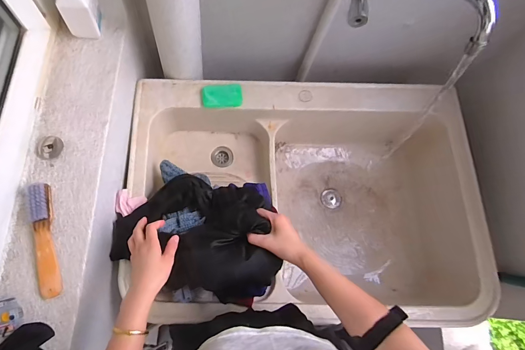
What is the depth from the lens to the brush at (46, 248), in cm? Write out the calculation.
Edge pixels: (37, 183), (51, 298)
Physical size across the line of sight: about 20.7 cm
Size in the image = sqrt((51 - 37)^2 + (298 - 183)^2) = 116 px
Focal length: about 310 px
Distance = focal length * physical size / size in the image = 310 * 20.7 / 116 = 55.3 cm
